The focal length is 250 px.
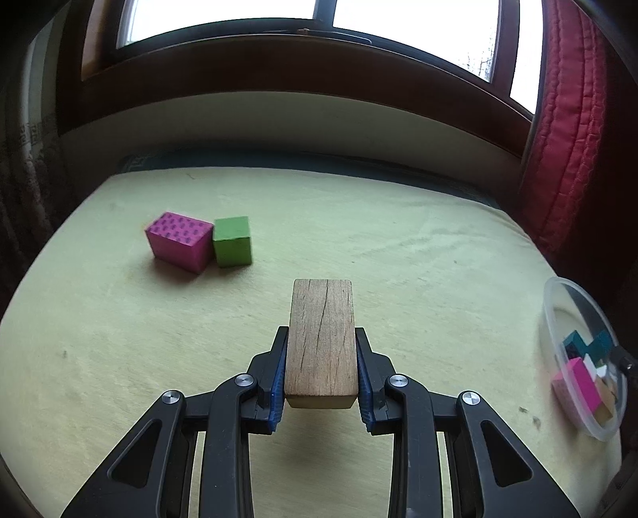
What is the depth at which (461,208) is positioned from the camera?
34.0 cm

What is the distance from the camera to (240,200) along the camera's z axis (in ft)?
0.86

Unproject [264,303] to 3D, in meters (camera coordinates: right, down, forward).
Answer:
(-0.039, 0.024, 0.170)

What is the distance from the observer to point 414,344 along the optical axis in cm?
16.0

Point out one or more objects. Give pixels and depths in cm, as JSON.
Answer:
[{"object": "wooden block", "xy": [321, 339], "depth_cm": 9.9}]

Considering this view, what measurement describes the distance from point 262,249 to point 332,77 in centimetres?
33.4

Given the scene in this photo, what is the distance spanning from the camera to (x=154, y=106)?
0.30 m

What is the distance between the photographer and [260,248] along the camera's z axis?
0.692ft

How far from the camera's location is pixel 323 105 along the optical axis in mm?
356

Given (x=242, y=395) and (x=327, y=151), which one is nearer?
(x=242, y=395)

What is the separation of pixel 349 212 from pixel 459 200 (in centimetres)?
23.6

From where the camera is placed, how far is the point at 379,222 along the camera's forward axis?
26.5cm

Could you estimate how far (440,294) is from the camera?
0.20 m

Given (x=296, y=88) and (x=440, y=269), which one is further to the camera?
(x=296, y=88)

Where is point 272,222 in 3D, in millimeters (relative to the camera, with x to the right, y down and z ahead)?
(-46, -47, 239)

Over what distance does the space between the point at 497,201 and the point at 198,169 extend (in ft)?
1.96

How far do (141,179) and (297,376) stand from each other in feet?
1.24

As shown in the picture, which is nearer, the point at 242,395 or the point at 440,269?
the point at 242,395
